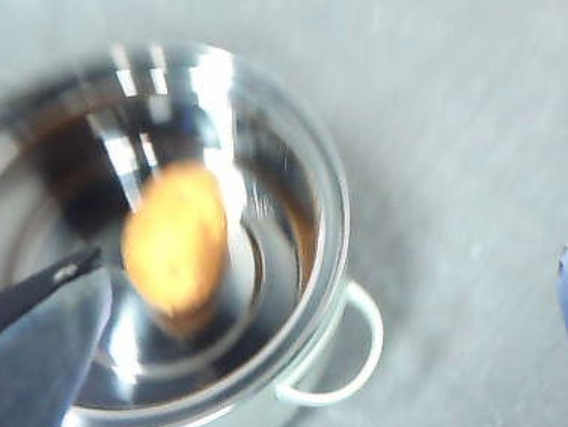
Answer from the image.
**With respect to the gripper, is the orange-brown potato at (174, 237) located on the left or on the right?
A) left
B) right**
A)

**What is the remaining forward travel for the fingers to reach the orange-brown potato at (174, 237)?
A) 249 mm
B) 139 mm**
A)

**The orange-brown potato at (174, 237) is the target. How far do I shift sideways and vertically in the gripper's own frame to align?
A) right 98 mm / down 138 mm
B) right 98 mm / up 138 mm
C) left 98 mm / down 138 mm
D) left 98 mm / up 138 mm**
C)

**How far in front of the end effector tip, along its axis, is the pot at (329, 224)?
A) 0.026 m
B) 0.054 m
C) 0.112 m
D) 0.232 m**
D)

